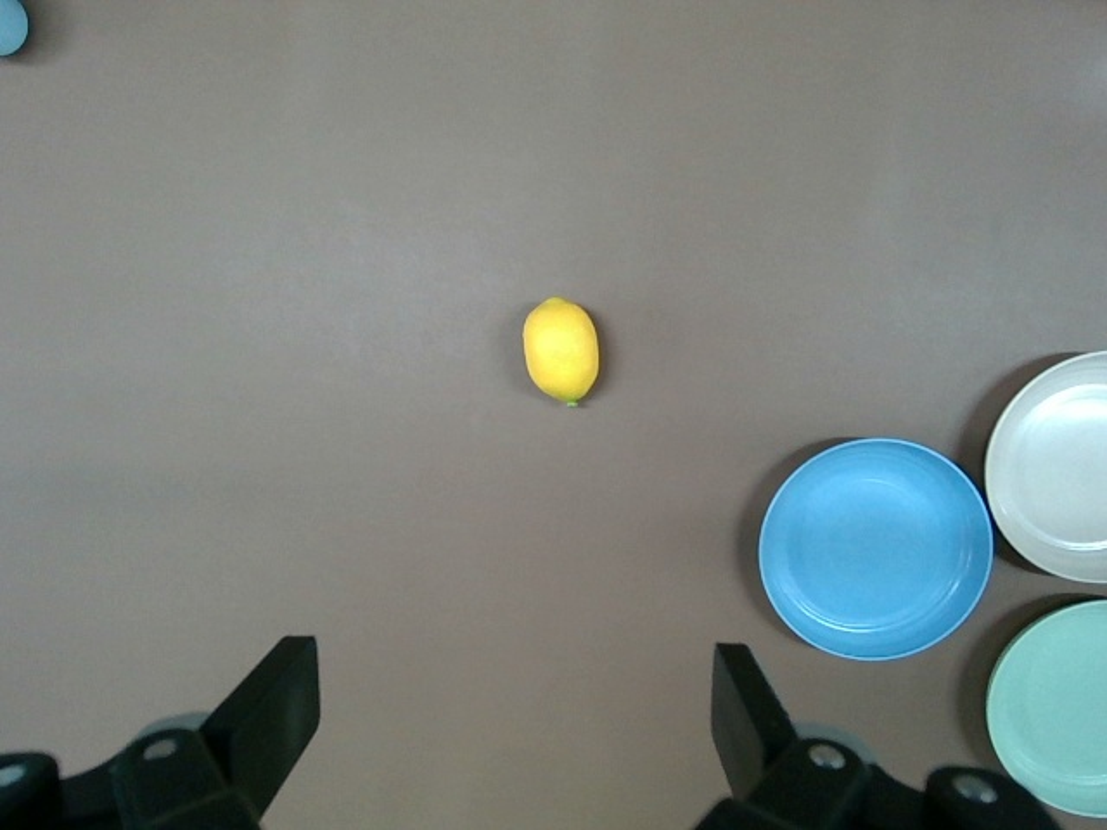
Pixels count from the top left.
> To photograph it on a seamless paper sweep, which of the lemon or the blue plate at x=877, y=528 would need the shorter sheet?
The lemon.
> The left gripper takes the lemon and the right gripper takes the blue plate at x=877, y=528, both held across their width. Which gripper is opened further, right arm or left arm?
Right arm.
